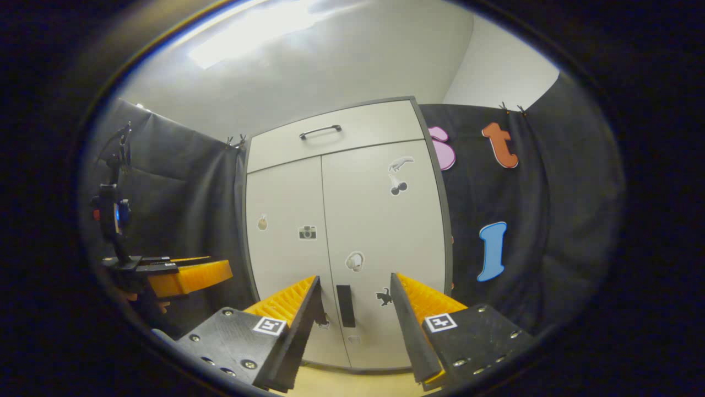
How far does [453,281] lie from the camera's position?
0.559m

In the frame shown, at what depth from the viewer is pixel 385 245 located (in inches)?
12.76

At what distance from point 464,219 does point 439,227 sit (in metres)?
0.369

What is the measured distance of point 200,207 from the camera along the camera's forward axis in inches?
21.39

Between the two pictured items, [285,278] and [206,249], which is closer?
[285,278]

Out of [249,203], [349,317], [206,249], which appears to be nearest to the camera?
[349,317]

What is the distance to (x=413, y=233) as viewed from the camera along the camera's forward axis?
1.032 ft

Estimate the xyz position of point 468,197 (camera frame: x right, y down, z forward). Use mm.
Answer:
(440, -25, 571)

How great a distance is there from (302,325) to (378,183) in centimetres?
30.4

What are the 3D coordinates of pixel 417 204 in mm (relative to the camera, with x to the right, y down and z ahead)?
(122, 3, 320)

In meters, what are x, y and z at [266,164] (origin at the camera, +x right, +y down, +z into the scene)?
(-0.228, -0.114, 0.416)

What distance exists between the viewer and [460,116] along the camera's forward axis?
0.622 meters

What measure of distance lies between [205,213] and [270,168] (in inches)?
18.69

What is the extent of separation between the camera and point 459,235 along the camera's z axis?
1.877ft

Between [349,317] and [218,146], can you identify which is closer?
[349,317]

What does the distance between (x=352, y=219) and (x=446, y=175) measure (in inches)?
18.30

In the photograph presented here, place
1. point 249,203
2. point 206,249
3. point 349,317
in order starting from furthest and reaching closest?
point 206,249, point 249,203, point 349,317

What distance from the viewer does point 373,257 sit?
1.068 feet

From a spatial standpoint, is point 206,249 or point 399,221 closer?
point 399,221

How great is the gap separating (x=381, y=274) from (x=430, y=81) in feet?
7.321

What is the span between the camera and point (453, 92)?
4.894ft

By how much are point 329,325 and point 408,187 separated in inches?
15.57

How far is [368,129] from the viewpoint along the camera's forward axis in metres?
0.374
